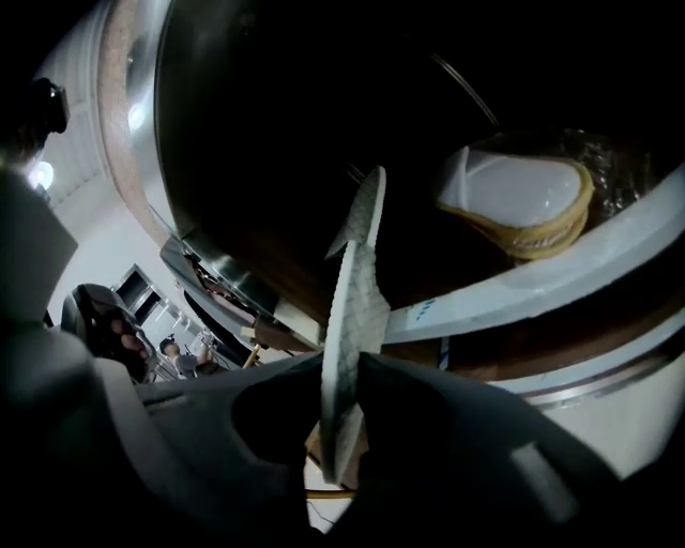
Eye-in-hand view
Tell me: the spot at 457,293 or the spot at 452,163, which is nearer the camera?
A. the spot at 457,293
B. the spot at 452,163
A
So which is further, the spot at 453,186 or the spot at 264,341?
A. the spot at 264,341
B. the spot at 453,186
A
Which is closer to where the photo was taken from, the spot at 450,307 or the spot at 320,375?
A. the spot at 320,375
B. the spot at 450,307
A
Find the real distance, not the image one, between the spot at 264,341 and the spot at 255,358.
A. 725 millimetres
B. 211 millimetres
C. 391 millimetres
A
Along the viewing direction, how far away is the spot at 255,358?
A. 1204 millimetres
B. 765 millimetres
B
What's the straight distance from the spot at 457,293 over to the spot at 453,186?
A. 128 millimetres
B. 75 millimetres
A
